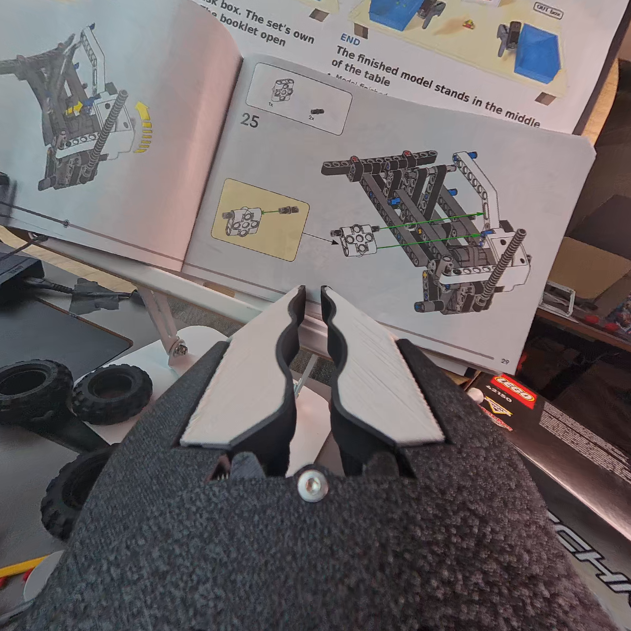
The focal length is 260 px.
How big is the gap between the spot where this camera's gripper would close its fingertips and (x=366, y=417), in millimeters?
94

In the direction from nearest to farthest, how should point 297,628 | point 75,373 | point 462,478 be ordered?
point 297,628 → point 462,478 → point 75,373

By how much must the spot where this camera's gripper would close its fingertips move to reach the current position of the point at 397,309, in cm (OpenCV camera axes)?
(4.5, 1.1, -0.8)

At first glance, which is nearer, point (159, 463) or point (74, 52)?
point (159, 463)

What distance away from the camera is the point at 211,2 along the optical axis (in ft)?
0.480

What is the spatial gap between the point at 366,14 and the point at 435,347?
0.608 feet

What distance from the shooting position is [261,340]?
0.095 meters

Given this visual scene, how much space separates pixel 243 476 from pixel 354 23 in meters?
0.216

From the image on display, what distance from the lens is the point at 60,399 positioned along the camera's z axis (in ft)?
0.723

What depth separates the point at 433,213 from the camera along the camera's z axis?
0.467 feet

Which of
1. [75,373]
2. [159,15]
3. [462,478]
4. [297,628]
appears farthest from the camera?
[75,373]

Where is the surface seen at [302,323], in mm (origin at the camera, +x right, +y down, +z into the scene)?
(-7, 4, 141)

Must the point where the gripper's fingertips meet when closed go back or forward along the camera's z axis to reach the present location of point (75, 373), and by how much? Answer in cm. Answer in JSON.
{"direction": "forward", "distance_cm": 10.3}

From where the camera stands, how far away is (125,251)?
13.8 cm

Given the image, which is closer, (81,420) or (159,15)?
(159,15)

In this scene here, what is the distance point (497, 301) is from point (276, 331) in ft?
0.396

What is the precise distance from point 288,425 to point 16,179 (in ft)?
0.672

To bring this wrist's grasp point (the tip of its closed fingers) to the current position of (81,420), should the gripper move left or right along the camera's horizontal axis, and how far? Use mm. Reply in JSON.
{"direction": "left", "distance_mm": 194}

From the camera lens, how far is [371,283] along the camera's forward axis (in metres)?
0.145

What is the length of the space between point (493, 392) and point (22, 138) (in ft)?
1.090

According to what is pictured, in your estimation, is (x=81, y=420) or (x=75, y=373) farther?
(x=75, y=373)

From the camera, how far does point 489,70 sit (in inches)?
5.65

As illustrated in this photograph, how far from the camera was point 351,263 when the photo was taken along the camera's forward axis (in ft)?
0.477

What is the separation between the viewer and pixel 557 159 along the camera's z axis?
13.9 centimetres

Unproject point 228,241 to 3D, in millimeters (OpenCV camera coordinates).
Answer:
(-48, -41, 147)

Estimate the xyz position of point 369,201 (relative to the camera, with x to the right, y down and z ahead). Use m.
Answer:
(0.029, -0.062, 0.144)

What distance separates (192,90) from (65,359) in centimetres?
27.7
